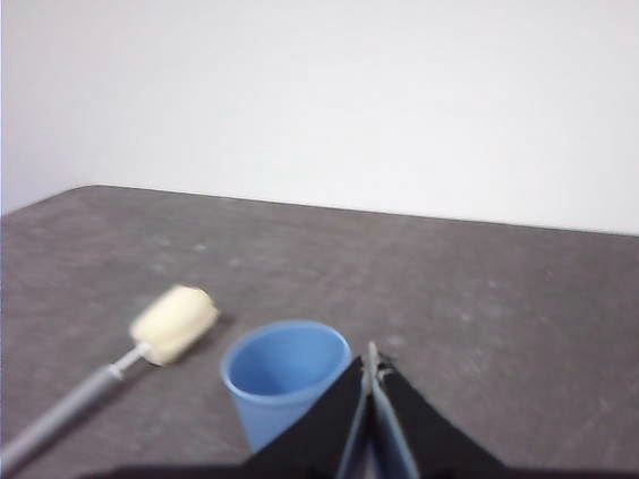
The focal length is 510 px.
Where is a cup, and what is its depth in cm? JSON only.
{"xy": [282, 381], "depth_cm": 36.1}
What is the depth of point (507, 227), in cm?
75.1
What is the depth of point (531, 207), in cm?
73.2
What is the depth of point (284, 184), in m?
0.849
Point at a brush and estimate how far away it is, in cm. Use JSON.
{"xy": [136, 355], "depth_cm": 48.2}
